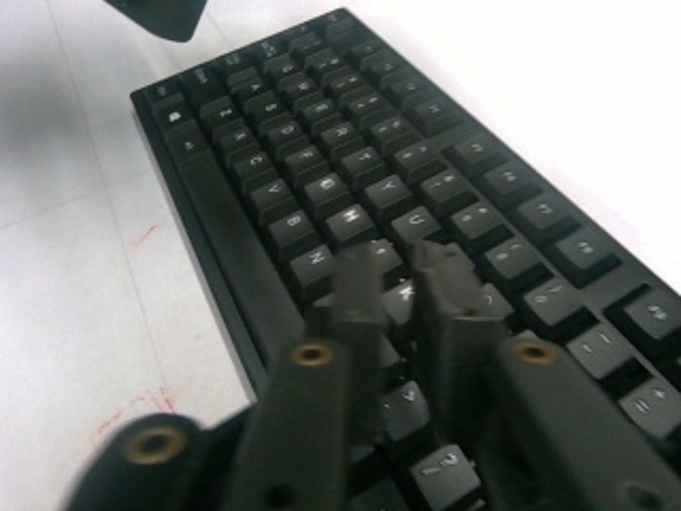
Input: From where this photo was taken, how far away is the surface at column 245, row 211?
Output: 0.183 m
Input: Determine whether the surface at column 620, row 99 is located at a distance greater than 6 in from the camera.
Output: Yes
